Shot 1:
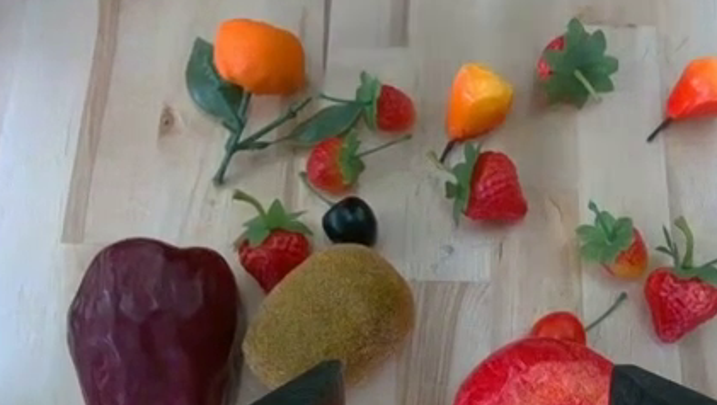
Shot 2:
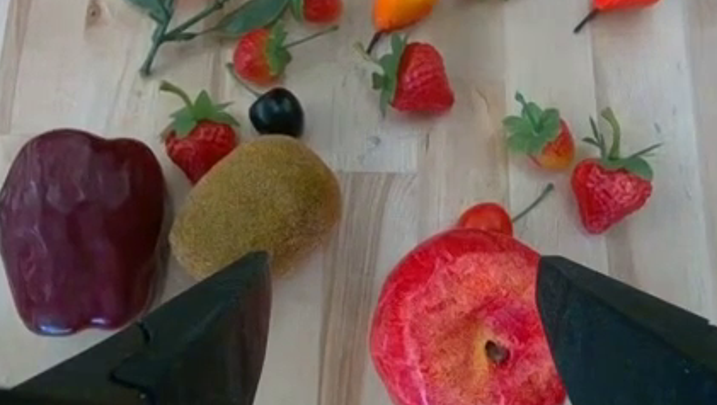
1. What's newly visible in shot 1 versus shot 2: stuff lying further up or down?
Up.
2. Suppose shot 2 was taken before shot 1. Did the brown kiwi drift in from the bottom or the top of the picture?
The top.
